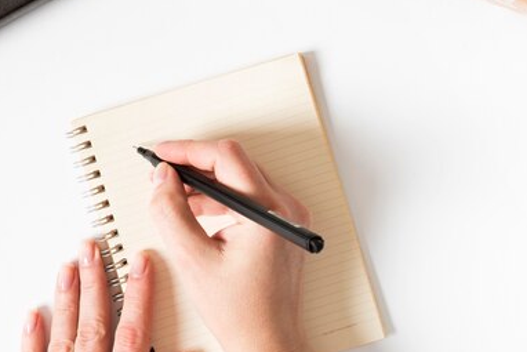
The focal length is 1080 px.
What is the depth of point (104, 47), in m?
0.70
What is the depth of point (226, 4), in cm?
70.1
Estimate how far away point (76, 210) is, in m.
0.70
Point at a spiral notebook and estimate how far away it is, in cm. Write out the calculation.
Pixel: (283, 158)
Endpoints: (140, 100), (349, 345)
Size in pixels = sqrt((349 - 140)^2 + (345 - 100)^2) = 322 px
Real size ≈ 20.7 cm
Depth = focal length * real size / size in pixels = 1080 * 20.7 / 322 = 69.4 cm
